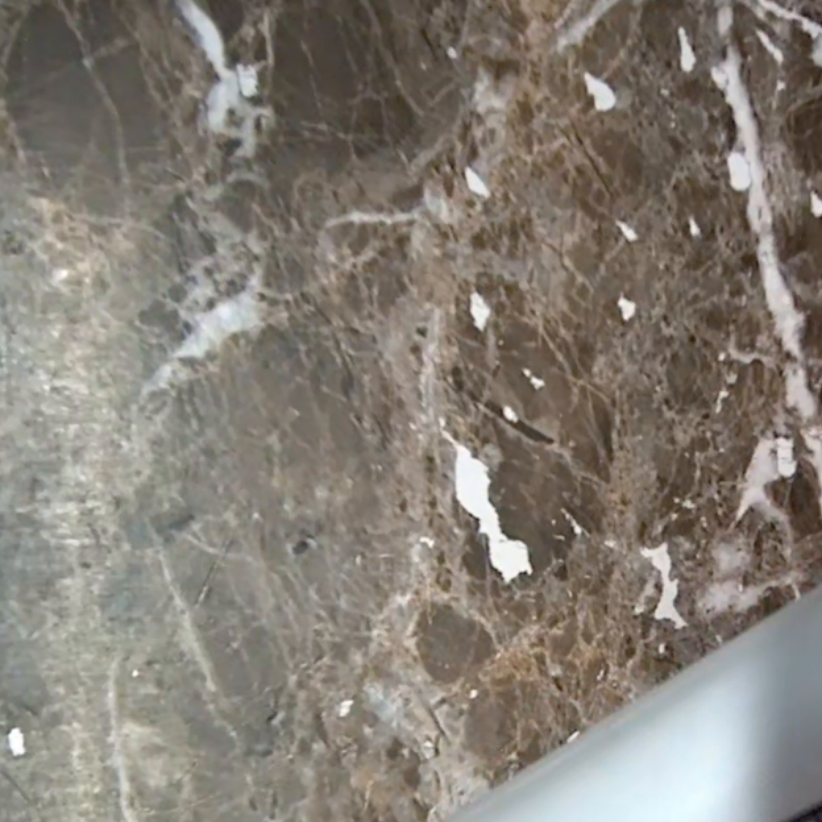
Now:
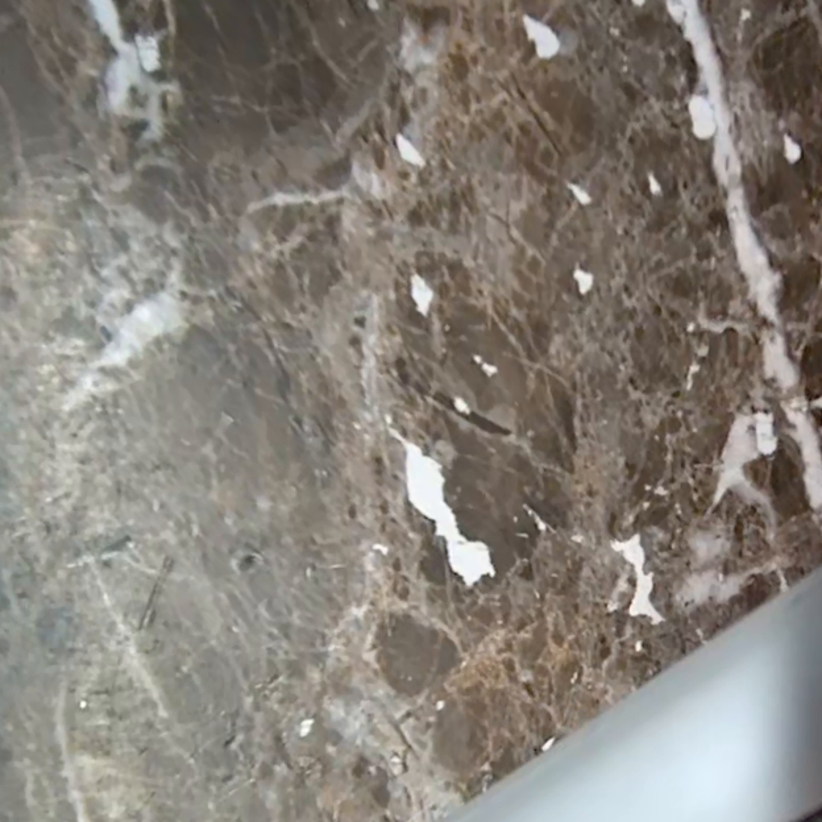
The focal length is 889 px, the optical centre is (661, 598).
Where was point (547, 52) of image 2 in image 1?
[604, 105]
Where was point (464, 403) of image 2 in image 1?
[512, 412]
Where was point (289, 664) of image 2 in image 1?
[333, 646]
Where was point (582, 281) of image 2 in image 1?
[626, 308]
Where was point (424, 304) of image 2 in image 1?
[481, 320]
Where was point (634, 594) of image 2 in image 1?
[659, 599]
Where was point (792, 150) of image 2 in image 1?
[817, 206]
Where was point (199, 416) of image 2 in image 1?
[267, 408]
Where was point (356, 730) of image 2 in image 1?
[392, 713]
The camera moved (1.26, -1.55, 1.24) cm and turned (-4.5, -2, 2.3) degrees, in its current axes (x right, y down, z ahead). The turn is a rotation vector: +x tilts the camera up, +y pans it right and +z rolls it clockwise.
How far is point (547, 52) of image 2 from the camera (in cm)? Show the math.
Same point in image 1: (604, 105)
Lens distortion: small, but non-square pixels can throw off triangulation
Depth by eye ≈ 18.3 cm
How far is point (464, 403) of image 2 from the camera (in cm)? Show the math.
Same point in image 1: (512, 412)
Lens distortion: small, but non-square pixels can throw off triangulation
Depth by eye ≈ 18.7 cm
